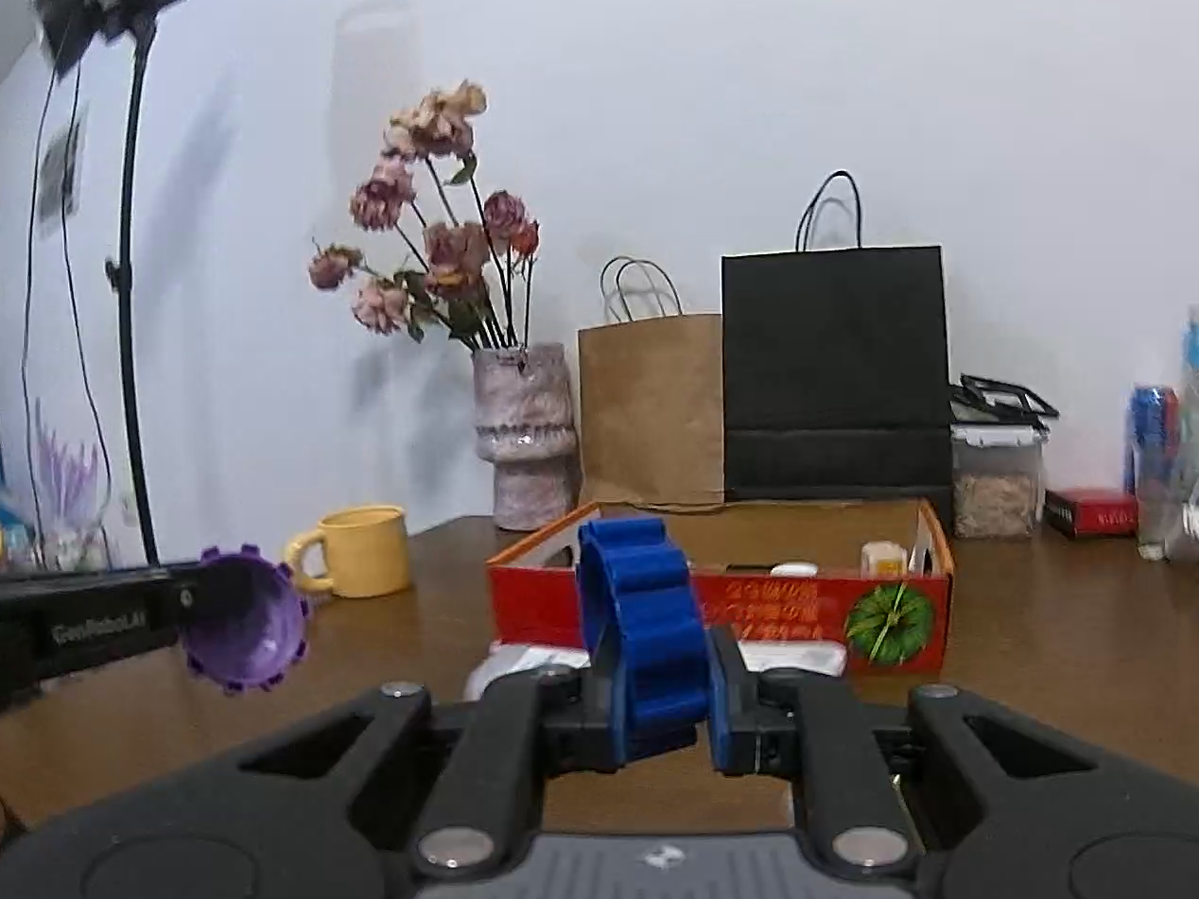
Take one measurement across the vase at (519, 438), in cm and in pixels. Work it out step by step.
Real span ≈ 13.0 cm
Edges: (476, 442), (575, 433)
Apparent span = sqrt((575 - 476)^2 + (442 - 433)^2) = 99 px
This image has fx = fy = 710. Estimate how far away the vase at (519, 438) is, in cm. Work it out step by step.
Distance = focal length * real span / apparent span = 710 * 13.0 / 99 = 93.2 cm
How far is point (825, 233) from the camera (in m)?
0.827
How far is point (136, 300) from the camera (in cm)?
130.6
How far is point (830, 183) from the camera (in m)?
0.812
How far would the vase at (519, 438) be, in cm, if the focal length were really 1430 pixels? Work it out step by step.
Distance = focal length * real span / apparent span = 1430 * 13.0 / 99 = 187.8 cm
